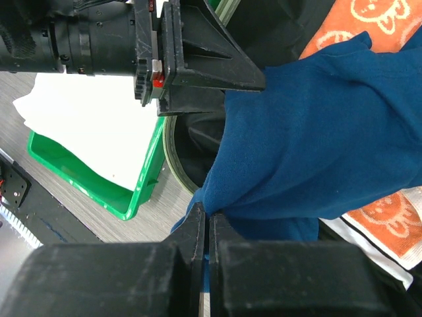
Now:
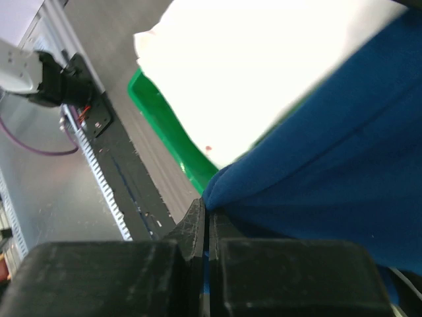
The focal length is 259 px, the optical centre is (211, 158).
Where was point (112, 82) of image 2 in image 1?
[18, 150]
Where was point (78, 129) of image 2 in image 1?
[1, 206]
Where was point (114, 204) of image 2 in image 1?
hidden
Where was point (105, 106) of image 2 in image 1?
[19, 174]
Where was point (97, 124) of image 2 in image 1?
[15, 193]
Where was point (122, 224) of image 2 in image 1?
hidden
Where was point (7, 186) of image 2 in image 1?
out of view
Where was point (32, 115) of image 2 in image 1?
out of view
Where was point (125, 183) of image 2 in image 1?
[61, 238]
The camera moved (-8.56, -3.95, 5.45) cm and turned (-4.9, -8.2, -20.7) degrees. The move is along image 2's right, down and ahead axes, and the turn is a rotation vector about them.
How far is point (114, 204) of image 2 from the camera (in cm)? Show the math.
In image 1: hidden, so can't triangulate
Estimated depth ≈ 52.3 cm
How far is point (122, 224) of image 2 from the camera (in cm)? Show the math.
In image 1: hidden, so can't triangulate
Estimated depth ≈ 51.2 cm
